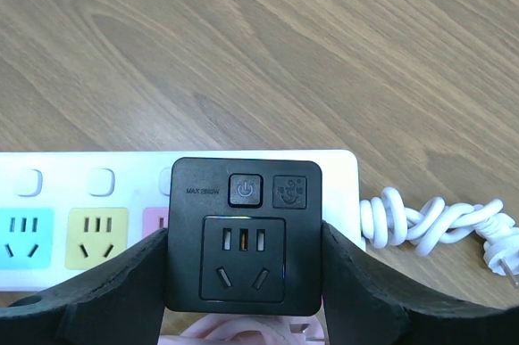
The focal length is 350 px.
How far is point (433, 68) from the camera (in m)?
0.235
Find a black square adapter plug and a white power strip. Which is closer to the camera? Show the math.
Black square adapter plug: at (244, 231), depth ≈ 13.2 cm
White power strip: at (26, 195), depth ≈ 19.7 cm
Depths: 13.2 < 19.7
Closer: black square adapter plug
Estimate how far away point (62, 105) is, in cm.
23.7
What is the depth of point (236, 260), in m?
0.130
